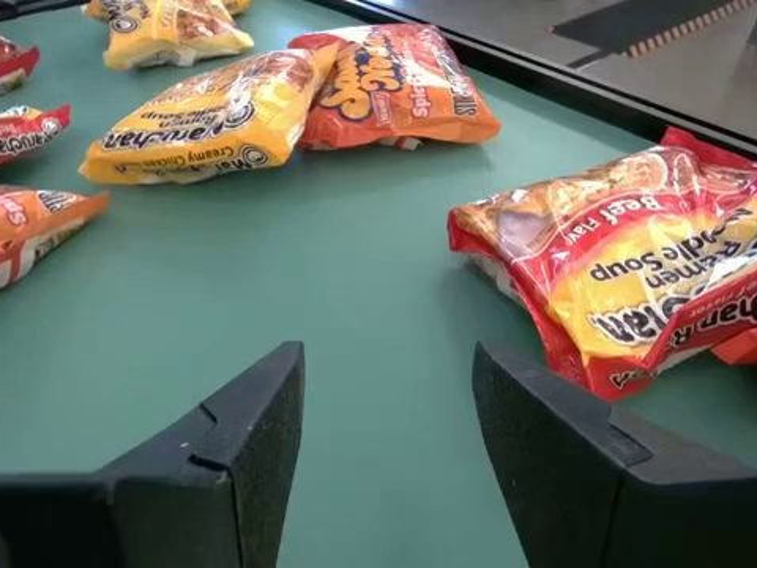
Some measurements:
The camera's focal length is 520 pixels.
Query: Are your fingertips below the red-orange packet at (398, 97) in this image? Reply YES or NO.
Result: YES.
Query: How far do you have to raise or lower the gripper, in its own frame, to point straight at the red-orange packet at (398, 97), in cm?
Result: It's 5.3 centimeters up.
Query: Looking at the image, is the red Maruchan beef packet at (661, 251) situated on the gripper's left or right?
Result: Right!
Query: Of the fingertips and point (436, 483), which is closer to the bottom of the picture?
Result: Point (436, 483) is closer to the bottom edge than the fingertips.
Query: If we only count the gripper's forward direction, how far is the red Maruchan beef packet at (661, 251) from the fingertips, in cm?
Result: Around 9.3 centimeters to go.
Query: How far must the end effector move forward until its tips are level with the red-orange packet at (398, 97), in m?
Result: 0.235 meters more.
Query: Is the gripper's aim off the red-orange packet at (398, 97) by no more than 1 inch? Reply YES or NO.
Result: NO
